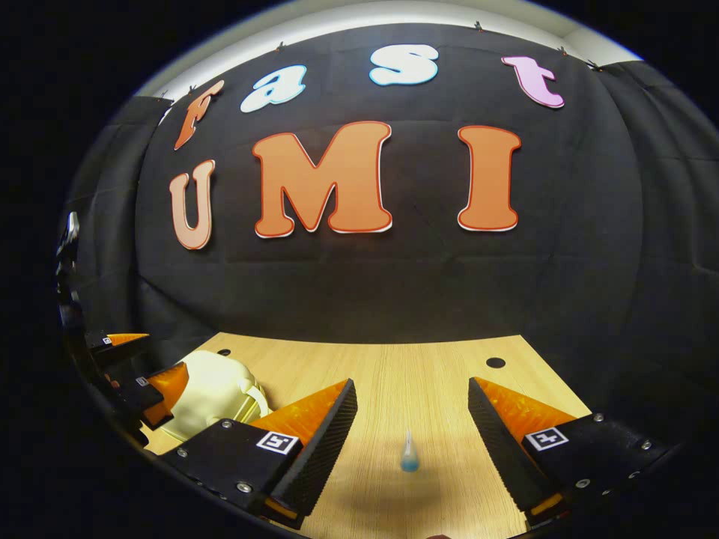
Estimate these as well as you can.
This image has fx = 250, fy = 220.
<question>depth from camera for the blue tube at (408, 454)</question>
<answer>27.6 cm.</answer>
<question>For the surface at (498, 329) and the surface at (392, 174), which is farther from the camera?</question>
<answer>The surface at (498, 329).</answer>
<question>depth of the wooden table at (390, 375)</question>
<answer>52.2 cm.</answer>
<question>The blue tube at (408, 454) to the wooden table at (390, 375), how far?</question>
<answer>25.2 cm.</answer>
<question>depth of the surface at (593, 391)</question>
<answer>43.3 cm.</answer>
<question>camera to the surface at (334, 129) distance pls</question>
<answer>48.2 cm.</answer>
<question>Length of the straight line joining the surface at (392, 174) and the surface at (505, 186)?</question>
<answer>26.7 cm.</answer>
